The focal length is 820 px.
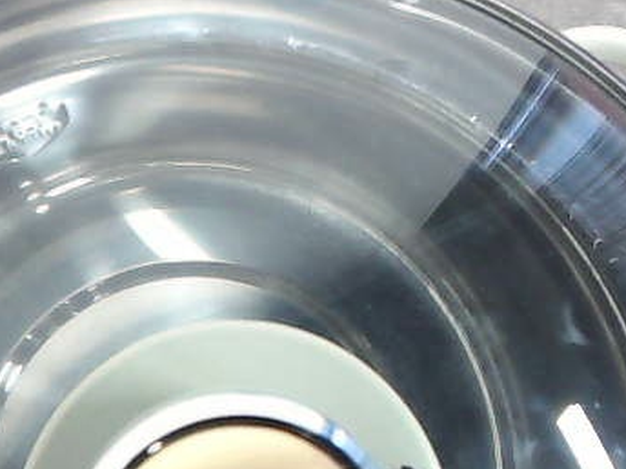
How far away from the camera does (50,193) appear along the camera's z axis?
0.672ft

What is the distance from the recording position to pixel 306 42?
7.61 inches

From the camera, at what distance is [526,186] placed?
200 millimetres

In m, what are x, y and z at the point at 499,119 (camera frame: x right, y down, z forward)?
(0.042, -0.026, 0.195)

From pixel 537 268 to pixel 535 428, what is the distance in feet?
0.132

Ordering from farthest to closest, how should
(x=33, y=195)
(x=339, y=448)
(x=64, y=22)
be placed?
(x=33, y=195)
(x=64, y=22)
(x=339, y=448)

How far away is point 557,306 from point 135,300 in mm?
108

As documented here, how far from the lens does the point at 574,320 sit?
0.206 meters

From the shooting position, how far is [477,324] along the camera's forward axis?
0.719 ft

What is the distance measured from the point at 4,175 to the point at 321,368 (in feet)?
0.330

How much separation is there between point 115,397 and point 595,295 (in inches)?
4.86

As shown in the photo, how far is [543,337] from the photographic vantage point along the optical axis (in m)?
0.212

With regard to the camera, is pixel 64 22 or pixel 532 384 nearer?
pixel 64 22

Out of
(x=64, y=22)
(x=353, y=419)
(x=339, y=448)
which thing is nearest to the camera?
(x=339, y=448)

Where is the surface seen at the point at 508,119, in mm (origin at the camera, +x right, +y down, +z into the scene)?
(44, -26, 194)

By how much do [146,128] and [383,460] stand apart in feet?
0.346

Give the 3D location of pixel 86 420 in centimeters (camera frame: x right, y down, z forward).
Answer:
(-3.5, 2.9, 12.5)

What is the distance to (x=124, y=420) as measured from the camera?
0.399 ft

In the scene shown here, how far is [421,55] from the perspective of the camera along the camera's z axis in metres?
0.192

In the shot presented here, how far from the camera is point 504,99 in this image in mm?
192

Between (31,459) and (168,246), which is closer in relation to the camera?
(31,459)

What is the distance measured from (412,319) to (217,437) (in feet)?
0.407
